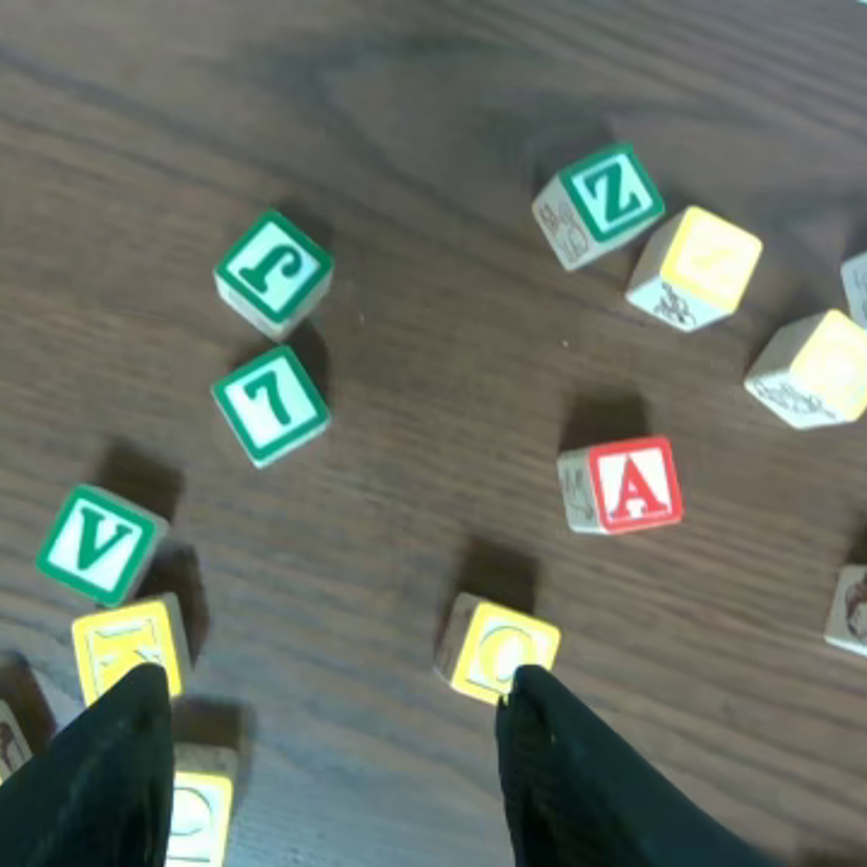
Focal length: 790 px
Which direction, left or right, would the yellow block at (841,369) need to go to end up on the other side of the yellow-edged block at (128,637) as seen by the camera? left
Suppose the image is mirrored across its horizontal midline. Is the yellow block at (841,369) then left or right of centre? right
A crop window starts centred on the image; to bring it closer to the yellow-edged block at (128,637), should it slide left or right? left
